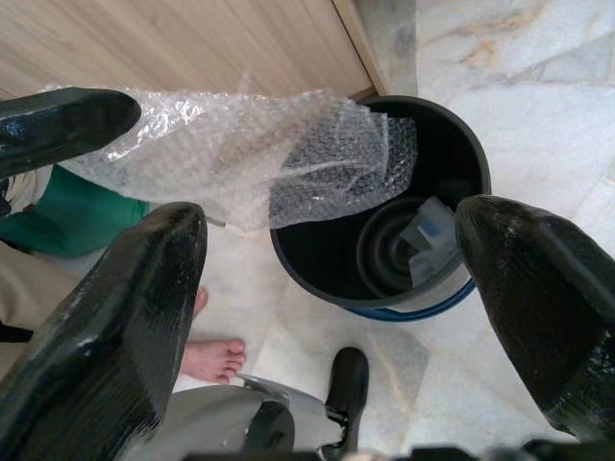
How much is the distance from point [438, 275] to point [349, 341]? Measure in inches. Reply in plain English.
Somewhere around 13.7 inches.
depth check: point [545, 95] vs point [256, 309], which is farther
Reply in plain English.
Point [256, 309] is further.
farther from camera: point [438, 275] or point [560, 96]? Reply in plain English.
Point [560, 96] sits farther back.
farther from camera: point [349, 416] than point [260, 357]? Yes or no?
No.
